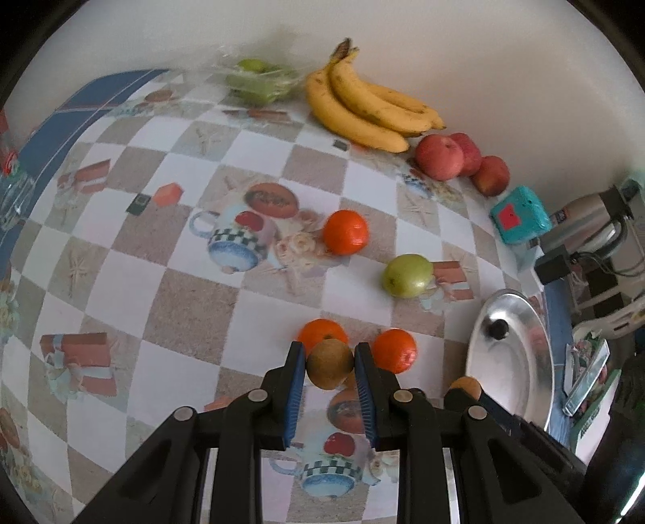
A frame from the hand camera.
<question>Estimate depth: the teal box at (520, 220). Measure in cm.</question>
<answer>About 30.1 cm from the camera.</answer>
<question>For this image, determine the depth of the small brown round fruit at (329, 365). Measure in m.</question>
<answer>0.112 m.</answer>
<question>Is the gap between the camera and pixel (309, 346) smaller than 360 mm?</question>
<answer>Yes.</answer>
